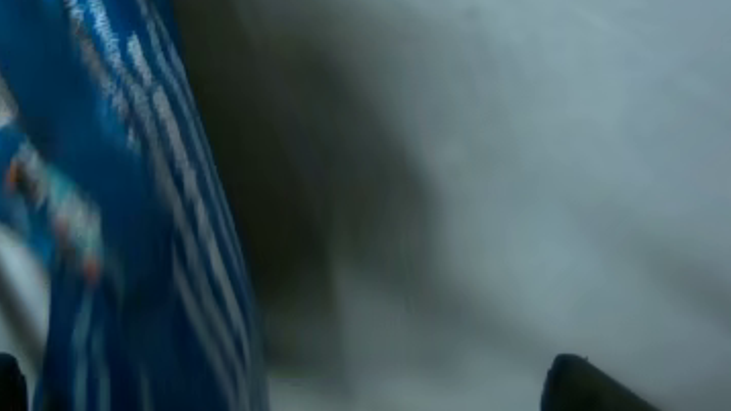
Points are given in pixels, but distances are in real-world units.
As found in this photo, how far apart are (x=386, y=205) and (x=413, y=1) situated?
37 mm

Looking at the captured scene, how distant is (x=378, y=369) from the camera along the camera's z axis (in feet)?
0.46

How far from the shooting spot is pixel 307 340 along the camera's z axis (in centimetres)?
13.4

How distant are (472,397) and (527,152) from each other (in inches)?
2.11

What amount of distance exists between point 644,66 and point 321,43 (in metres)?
0.06

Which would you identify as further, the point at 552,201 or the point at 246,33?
the point at 552,201

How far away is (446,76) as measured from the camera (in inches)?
4.70

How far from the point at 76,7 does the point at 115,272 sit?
0.04m

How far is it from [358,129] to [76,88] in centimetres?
5.2

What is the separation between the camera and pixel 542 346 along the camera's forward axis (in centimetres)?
14.4

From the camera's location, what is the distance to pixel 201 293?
0.10 meters

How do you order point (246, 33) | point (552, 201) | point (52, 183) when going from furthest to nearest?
point (552, 201), point (246, 33), point (52, 183)

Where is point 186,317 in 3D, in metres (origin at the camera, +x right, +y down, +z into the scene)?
(-0.025, 0.016, 0.093)

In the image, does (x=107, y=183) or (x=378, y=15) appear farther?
(x=378, y=15)

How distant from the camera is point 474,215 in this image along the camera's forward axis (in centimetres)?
13.0

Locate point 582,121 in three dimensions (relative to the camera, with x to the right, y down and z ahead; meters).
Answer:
(0.039, -0.016, 0.128)

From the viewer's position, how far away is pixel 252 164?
0.390 ft

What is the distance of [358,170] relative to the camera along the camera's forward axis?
0.12 meters

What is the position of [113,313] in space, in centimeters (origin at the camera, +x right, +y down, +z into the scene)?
(-3.4, 1.5, 8.6)

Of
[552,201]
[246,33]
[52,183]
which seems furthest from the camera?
[552,201]

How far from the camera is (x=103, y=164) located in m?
0.09

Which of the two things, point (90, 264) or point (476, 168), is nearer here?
point (90, 264)
